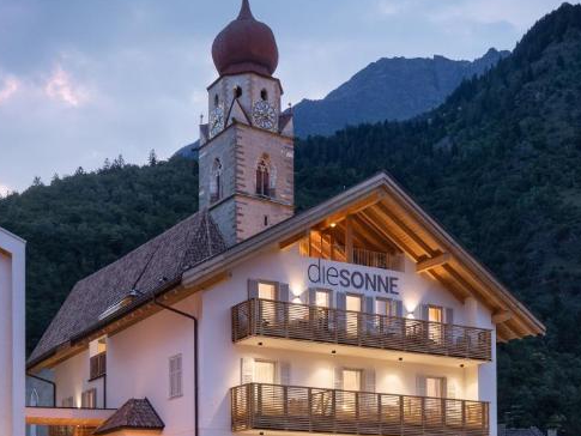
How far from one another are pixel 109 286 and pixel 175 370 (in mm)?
12984

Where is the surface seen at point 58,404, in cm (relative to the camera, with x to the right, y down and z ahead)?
(-917, 737, 4973)

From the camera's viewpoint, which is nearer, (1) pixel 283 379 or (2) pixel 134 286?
(1) pixel 283 379

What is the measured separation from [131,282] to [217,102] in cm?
1239

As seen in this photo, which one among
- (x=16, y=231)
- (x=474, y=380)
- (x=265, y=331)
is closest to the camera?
(x=265, y=331)

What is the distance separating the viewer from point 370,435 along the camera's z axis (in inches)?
1483

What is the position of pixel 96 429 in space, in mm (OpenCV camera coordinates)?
(-6135, 6694, 39918)

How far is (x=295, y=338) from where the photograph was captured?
1438 inches

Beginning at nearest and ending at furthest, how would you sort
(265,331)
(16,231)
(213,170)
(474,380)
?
1. (265,331)
2. (474,380)
3. (213,170)
4. (16,231)

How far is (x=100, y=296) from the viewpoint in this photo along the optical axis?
49.6 m

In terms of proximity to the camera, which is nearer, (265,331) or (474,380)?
(265,331)

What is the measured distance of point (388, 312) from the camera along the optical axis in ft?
134

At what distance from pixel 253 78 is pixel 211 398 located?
23.2m

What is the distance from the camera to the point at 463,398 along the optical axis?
138 ft

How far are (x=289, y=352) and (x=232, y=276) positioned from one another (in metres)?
3.01

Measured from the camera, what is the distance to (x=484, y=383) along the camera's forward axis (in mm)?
42666

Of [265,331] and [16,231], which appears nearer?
[265,331]

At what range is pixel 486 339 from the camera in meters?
41.9

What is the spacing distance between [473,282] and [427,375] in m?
3.40

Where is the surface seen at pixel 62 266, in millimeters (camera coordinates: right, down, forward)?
(-14109, 3022, 77981)

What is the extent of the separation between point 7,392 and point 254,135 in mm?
22981

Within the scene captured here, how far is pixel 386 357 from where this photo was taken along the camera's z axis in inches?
1580

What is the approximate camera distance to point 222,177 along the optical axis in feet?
181
